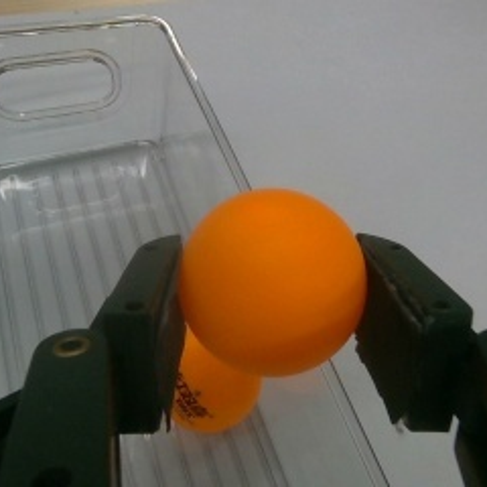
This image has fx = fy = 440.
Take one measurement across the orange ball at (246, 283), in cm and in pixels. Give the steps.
Real span ≈ 3.5 cm
Edges: (181, 283), (366, 283)
Span in the image = 366 - 181 = 185 px
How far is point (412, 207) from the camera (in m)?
0.250
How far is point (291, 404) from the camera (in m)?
0.186
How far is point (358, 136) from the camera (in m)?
0.270
